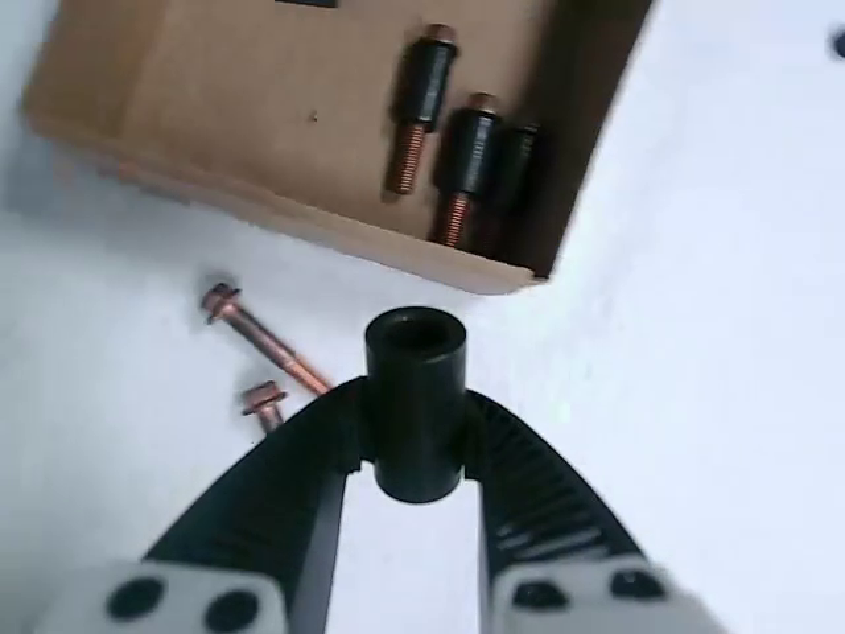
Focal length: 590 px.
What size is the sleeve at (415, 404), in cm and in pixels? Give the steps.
Real span ≈ 4.4 cm
Edges: (415, 307), (415, 503)
Span in the image = 503 - 307 = 196 px
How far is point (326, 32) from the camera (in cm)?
26.7
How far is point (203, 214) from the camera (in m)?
0.260
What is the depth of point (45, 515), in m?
0.248
